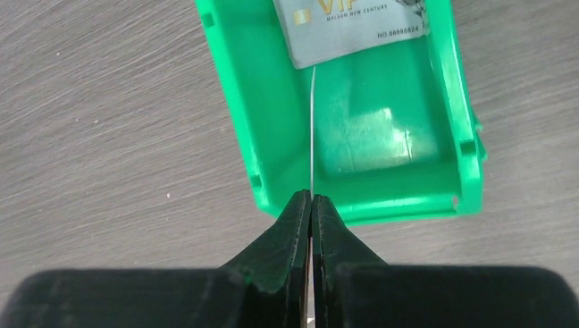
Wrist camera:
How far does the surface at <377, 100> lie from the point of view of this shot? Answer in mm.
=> 257
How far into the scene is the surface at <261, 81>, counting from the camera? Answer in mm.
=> 229
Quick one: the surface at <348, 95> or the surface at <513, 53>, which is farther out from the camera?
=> surface at <348, 95>
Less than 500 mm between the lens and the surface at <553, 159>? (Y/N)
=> Y.
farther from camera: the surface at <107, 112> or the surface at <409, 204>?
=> surface at <107, 112>
